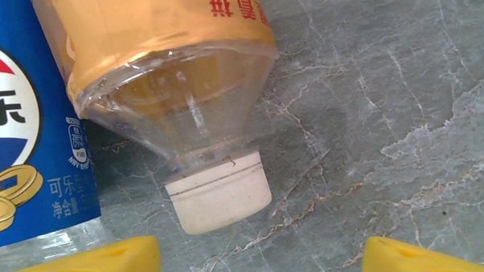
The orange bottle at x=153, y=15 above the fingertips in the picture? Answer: yes
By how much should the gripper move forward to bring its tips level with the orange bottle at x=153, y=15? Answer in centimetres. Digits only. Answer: 0.6
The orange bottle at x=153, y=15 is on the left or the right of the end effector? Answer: left
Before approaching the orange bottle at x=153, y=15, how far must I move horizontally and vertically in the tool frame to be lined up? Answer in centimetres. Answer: 2.4 left; 6.6 up
